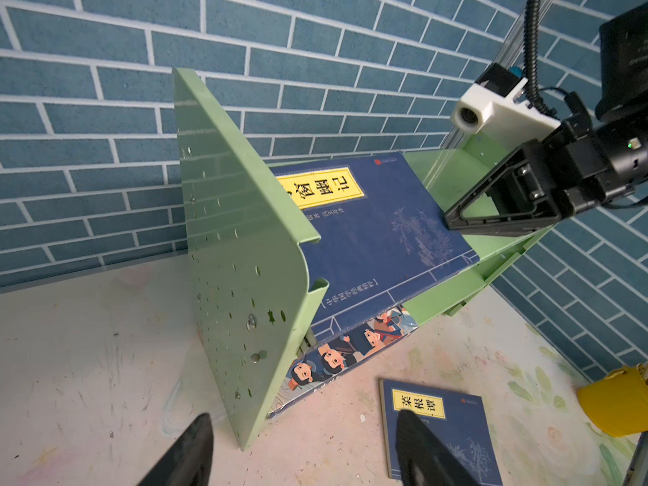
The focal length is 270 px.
The gap between the jaw tips and the shelved navy book at 388,250 is about 14 centimeters.
Judging by the wrist camera, the tool tip reaches alignment with the yellow label at 318,188 by moving up.
Measured along the approach axis, the fingertips are short of the yellow label at 318,188 by 16 centimeters.
With the gripper as reference, the yellow label at 318,188 sits to the right.
